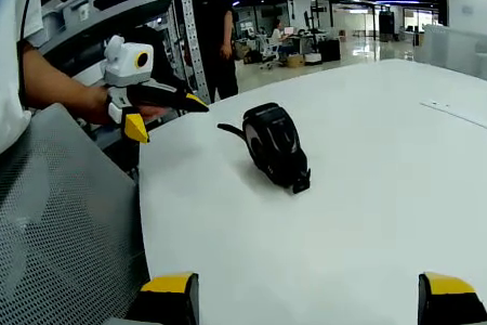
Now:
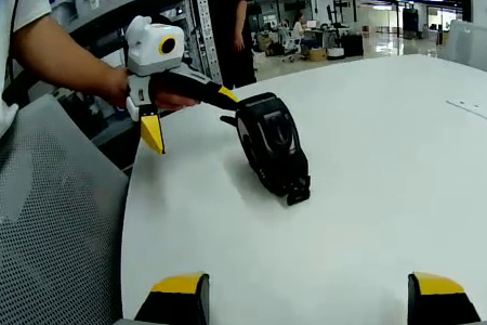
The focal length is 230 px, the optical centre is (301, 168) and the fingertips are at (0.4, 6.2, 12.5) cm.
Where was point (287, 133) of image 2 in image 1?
[291, 136]
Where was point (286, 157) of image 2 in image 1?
[289, 155]
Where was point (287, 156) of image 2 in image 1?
[289, 154]
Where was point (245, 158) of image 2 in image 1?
[249, 158]
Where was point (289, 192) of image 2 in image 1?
[293, 183]
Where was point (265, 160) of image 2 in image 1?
[274, 158]
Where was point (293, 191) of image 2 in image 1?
[297, 182]
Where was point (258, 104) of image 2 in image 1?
[265, 113]
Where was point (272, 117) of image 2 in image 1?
[279, 123]
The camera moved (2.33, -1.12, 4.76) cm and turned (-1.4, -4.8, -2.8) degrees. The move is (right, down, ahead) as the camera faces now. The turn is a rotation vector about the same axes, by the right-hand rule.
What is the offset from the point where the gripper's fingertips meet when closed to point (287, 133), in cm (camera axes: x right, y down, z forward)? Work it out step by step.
In image 1: (291, 136)
Lens distortion: small
Corrected for the turn = (291, 136) rotated by (1.4, 4.8, 2.8) degrees = (312, 130)
Disparity in x = 312 - 287 = 25 px
Pixels from centre = 312 - 301 = 11 px
Depth = (focal length * move right - pixels from centre * move ahead) / disparity = (230 * 2.33 - 11 * 4.76) / 25 = (535.9 - 52.36) / 25 = 483.54 / 25 = 19.3 cm
Right of the camera = (x - centre x) * depth / focal length = (287 - 301) * 19.3 / 230 = -1.2 cm
Down from the camera = (y - centre y) * depth / focal length = (133 - 168) * 19.3 / 230 = -2.9 cm
Offset = (right, down, depth) - fingertips = (-1.2, -2.9, 19.3) - (0.4, 6.2, 12.5) = (-1.6, -9.1, 6.8) cm
Between the fingers? no
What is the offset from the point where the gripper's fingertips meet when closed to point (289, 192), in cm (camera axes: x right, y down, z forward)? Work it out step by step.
In image 1: (293, 183)
Lens distortion: small
Corrected for the turn = (293, 183) rotated by (1.4, 4.8, 2.8) degrees = (312, 177)
Disparity in x = 312 - 289 = 23 px
Pixels from centre = 312 - 301 = 11 px
Depth = (focal length * move right - pixels from centre * move ahead) / disparity = (230 * 2.33 - 11 * 4.76) / 23 = (535.9 - 52.36) / 23 = 483.54 / 23 = 21.0 cm
Right of the camera = (x - centre x) * depth / focal length = (289 - 301) * 21.0 / 230 = -1.1 cm
Down from the camera = (y - centre y) * depth / focal length = (192 - 168) * 21.0 / 230 = 2.2 cm
Offset = (right, down, depth) - fingertips = (-1.1, 2.2, 21.0) - (0.4, 6.2, 12.5) = (-1.5, -4.0, 8.5) cm
Between the fingers? no
